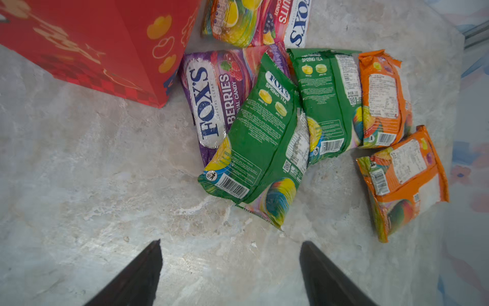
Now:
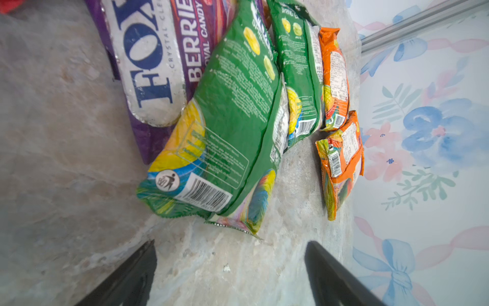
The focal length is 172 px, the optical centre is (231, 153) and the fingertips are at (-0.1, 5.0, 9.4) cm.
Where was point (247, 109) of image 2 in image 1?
[260, 138]
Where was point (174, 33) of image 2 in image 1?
[220, 101]
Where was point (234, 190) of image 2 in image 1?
[250, 186]
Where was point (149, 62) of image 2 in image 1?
[208, 117]
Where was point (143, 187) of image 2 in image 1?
[200, 177]
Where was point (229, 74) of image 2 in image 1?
[248, 119]
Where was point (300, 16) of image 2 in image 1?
[326, 56]
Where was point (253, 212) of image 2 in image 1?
[271, 207]
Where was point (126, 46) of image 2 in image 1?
[198, 112]
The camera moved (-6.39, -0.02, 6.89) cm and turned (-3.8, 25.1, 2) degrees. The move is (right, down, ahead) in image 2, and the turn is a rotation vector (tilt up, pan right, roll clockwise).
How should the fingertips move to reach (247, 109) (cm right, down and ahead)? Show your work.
Same point in image 1: (260, 138)
Lens distortion: small
Corrected for the turn = (260, 138) rotated by (3.8, -25.1, -2) degrees = (182, 126)
Parallax in x = 182 - 247 = -65 px
Pixels from centre = 182 - 231 = -49 px
Depth = (focal length * move right - pixels from centre * move ahead) / parallax = (172 * (-6.39) - (-49) * 6.89) / (-65) = (-1099.08 - (-337.61)) / (-65) = -761.47 / (-65) = 11.7 cm
Right of the camera ≈ 1.1 cm
Down from the camera ≈ -2.8 cm
Offset = (right, down, depth) - fingertips = (1.1, -2.8, 11.7) - (-0.1, 5.0, 9.4) = (1.2, -7.8, 2.3) cm
Between the fingers? no
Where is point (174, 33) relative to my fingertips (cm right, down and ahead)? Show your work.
Same point in image 1: (220, 101)
Lens distortion: small
Corrected for the turn = (220, 101) rotated by (3.8, -25.1, -2) degrees = (133, 82)
Parallax in y = 82 - 33 = 49 px
Pixels from centre = 82 - 153 = -71 px
Depth = (focal length * move down - pixels from centre * move ahead) / parallax = (172 * (-0.02) - (-71) * 6.89) / 49 = (-3.44 - (-489.19)) / 49 = 485.75 / 49 = 9.9 cm
Right of the camera ≈ -3.3 cm
Down from the camera ≈ -6.5 cm
Offset = (right, down, depth) - fingertips = (-3.3, -6.5, 9.9) - (-0.1, 5.0, 9.4) = (-3.2, -11.5, 0.5) cm
Between the fingers? no
